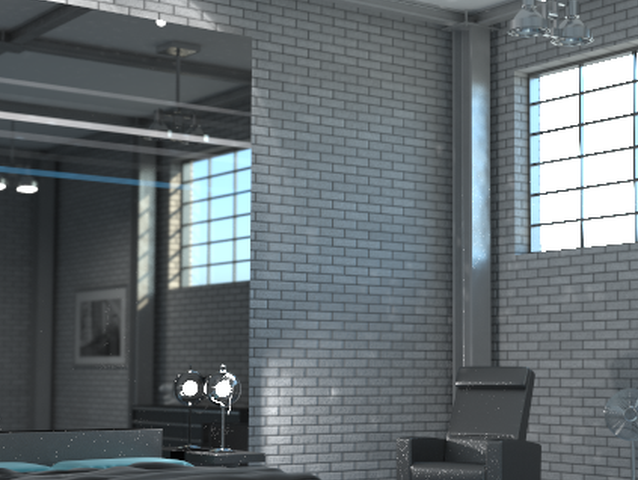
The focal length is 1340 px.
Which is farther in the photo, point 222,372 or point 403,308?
point 403,308

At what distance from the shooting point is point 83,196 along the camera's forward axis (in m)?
8.98

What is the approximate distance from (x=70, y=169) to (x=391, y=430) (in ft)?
11.1

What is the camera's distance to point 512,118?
35.7ft

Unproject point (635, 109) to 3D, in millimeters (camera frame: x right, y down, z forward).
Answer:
(2386, -981, 10073)

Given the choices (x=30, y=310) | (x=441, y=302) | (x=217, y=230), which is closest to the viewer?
(x=30, y=310)

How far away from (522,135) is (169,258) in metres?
3.28

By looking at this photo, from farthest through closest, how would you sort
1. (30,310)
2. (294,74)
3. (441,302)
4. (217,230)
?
(441,302) > (294,74) > (217,230) > (30,310)

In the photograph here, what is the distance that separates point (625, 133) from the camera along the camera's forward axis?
33.3ft

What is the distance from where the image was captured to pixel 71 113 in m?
8.98

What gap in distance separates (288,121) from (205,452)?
8.61ft

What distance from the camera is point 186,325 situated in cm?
936

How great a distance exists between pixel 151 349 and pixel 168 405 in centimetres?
41

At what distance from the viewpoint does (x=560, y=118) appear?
10.7 meters

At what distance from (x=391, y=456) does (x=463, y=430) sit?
1401mm

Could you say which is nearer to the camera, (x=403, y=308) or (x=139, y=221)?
(x=139, y=221)

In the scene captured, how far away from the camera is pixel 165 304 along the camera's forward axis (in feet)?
30.4

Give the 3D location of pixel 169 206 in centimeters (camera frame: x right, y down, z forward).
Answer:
(-104, -23, 935)

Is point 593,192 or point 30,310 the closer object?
point 30,310

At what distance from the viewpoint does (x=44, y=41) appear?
29.2 feet

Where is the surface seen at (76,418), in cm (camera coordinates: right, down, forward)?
(-160, 118, 882)

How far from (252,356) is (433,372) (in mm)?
1746

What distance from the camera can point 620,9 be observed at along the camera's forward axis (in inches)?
394
